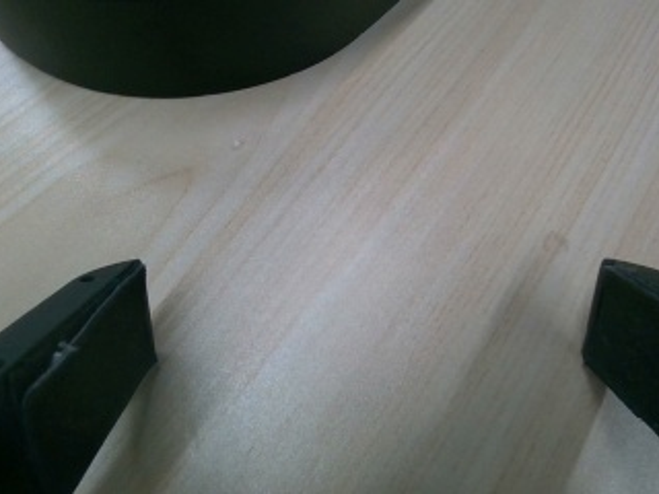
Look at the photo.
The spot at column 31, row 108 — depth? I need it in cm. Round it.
13
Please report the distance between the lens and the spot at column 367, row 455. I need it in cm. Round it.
9
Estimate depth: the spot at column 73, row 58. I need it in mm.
124
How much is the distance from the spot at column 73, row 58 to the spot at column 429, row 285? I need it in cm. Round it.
12
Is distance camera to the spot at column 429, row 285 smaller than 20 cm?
yes
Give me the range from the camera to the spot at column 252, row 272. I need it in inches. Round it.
4
